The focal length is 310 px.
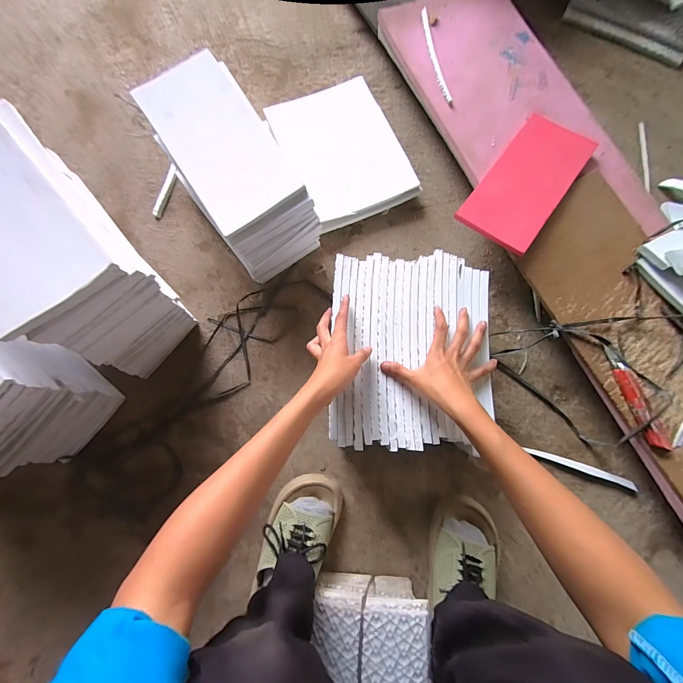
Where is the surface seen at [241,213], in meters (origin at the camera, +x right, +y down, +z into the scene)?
(-0.141, -0.180, 0.437)

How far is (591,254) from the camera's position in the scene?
1.779ft

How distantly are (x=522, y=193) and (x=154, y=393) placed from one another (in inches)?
29.09

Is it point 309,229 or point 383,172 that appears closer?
point 309,229

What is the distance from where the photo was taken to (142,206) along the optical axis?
0.62 metres

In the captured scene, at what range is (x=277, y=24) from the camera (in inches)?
27.46

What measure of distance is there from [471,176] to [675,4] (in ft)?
1.91

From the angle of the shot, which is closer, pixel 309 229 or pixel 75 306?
pixel 75 306

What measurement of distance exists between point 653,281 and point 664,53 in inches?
23.12

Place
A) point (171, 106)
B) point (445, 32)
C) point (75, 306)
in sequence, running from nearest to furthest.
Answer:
point (75, 306) → point (171, 106) → point (445, 32)

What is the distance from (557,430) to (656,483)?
0.15m

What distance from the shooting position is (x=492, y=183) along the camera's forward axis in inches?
22.22

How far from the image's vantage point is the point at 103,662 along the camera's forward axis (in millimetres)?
155

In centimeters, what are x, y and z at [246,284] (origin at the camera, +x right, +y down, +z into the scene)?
(-18.3, -11.0, 59.6)

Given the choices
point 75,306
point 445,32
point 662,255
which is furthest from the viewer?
point 445,32

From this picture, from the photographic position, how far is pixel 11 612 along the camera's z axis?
1.574ft

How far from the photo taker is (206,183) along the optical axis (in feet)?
1.44

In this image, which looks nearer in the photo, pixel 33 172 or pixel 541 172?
pixel 33 172

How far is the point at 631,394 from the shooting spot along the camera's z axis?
1.655 ft

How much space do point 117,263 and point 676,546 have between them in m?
0.92

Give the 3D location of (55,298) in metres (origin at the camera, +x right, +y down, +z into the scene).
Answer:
(-0.299, -0.045, 0.321)

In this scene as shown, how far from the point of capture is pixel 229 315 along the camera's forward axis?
23.01 inches

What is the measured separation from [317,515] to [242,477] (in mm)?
261
